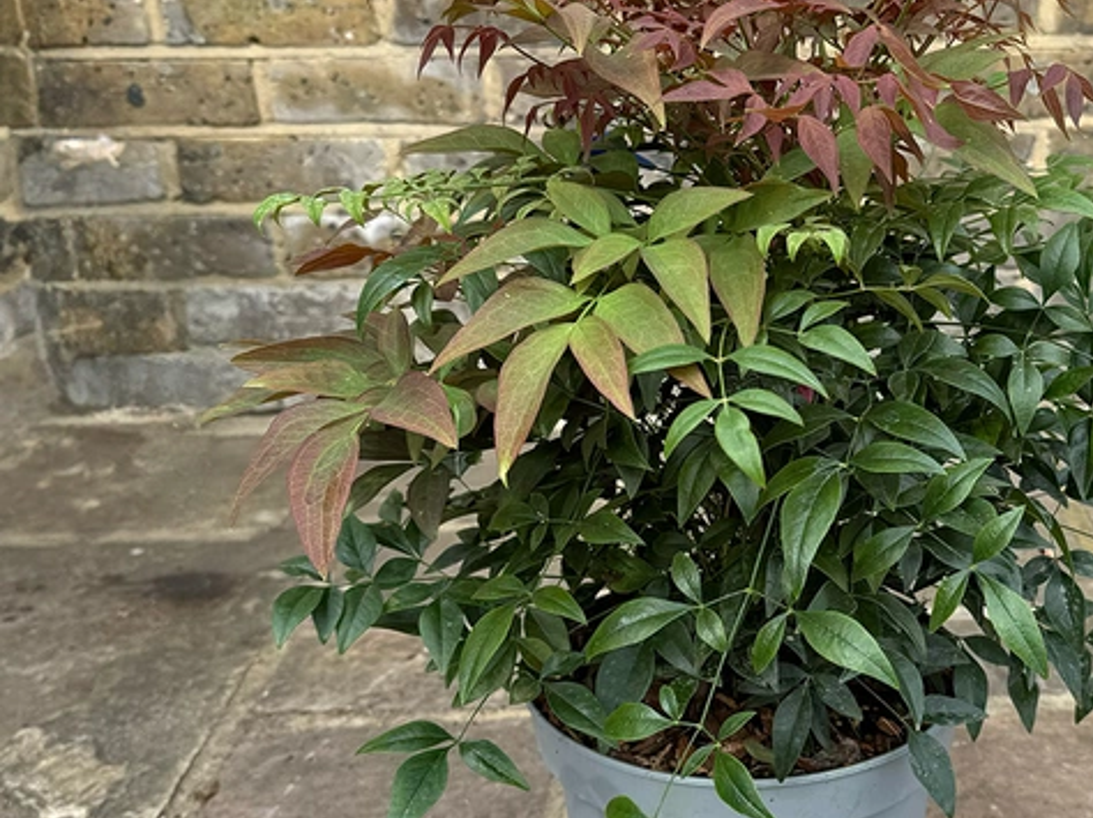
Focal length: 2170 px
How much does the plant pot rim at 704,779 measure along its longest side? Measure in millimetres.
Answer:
229 millimetres
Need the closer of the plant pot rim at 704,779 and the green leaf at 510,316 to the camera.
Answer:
the green leaf
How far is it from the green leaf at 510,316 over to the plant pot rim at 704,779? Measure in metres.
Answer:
0.316 metres
